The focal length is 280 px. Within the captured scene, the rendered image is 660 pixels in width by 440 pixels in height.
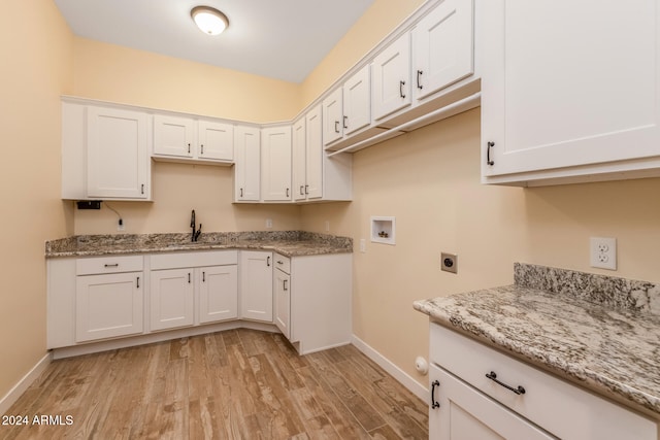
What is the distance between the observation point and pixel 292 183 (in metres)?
3.20

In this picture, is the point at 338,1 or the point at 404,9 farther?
the point at 338,1

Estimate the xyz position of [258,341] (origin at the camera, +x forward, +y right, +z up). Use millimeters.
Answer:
(2811, -723, -1228)

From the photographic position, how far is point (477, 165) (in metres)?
1.55

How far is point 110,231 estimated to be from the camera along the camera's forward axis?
2979 mm

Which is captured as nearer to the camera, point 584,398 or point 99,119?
point 584,398

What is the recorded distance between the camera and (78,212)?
2.87 meters

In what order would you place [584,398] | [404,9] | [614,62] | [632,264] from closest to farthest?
[584,398] < [614,62] < [632,264] < [404,9]

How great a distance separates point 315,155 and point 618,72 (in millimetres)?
2182

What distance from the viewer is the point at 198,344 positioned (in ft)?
8.98

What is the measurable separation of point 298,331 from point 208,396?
83 centimetres

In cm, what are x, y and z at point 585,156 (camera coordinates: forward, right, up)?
(86, 78, 20)

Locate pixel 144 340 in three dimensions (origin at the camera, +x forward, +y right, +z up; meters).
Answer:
(2.76, -1.84, -1.20)

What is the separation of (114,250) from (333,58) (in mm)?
2954

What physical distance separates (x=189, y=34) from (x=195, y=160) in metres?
1.26

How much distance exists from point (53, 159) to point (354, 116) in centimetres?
262

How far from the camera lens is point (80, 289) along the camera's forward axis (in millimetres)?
2467

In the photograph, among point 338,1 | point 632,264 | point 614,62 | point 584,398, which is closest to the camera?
point 584,398

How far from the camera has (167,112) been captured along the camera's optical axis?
296cm

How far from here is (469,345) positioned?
0.95 meters

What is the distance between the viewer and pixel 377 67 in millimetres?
1872

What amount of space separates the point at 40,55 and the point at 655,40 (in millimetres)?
3603

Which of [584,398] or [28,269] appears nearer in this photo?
[584,398]
